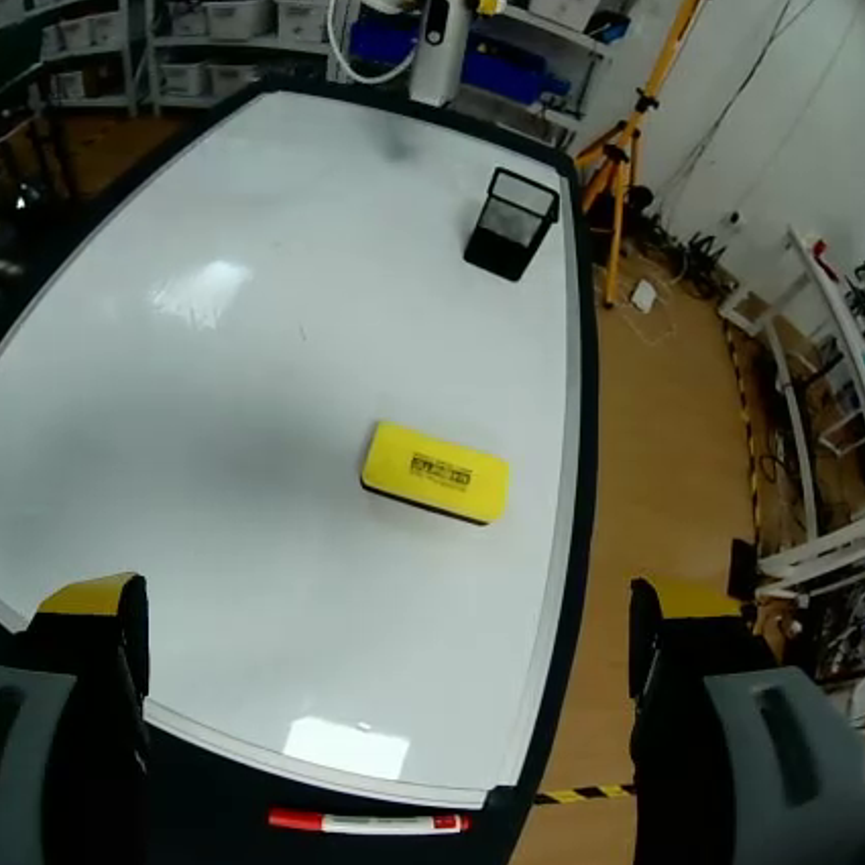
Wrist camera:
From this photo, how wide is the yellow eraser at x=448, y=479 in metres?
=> 0.051m
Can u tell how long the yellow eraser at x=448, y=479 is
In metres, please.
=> 0.106m
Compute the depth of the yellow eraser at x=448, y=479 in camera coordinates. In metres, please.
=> 0.308m
